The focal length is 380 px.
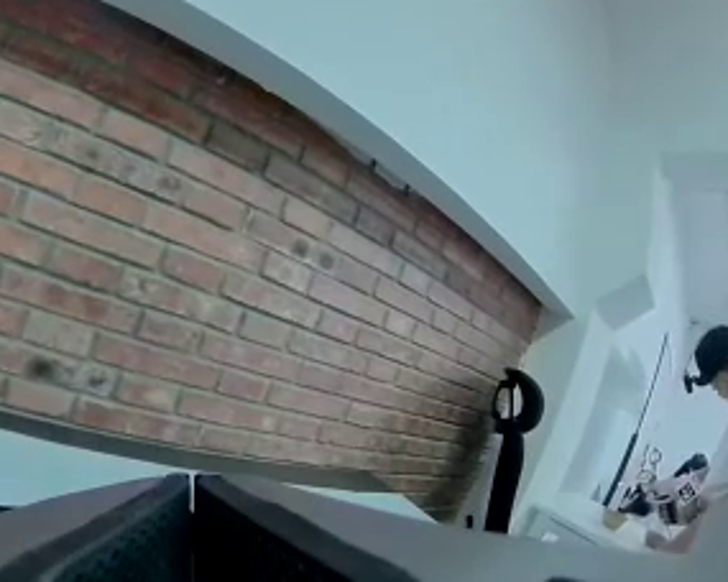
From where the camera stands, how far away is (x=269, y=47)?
19.57 inches

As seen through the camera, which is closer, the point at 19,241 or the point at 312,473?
the point at 19,241

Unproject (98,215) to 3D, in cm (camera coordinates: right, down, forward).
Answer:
(-38.2, -11.8, 47.0)

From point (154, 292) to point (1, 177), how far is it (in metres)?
0.302

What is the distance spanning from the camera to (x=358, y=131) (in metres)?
0.683

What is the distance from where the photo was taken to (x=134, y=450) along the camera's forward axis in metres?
0.532

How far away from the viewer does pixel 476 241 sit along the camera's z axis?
3.819 feet

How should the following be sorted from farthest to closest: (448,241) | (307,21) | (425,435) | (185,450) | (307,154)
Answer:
(425,435) > (448,241) > (307,154) > (185,450) > (307,21)

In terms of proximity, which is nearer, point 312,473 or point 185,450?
point 185,450

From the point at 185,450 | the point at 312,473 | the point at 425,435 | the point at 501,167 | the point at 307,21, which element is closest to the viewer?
the point at 307,21

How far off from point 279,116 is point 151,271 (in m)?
0.370

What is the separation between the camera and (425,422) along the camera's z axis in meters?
1.142

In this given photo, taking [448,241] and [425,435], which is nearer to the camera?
[448,241]

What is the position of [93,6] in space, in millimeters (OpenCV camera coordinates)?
(-364, -454, 406)

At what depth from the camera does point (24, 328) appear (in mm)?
411

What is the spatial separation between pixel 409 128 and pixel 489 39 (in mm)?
420

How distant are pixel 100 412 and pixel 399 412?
74.9 centimetres

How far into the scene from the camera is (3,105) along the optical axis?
1.127ft

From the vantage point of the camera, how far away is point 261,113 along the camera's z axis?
642mm

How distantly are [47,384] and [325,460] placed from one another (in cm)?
64.8

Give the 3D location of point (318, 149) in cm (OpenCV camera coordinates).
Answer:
(-7.6, -27.5, 73.8)

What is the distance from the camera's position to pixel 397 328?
3.201 feet

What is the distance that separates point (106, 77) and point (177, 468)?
65.7 centimetres
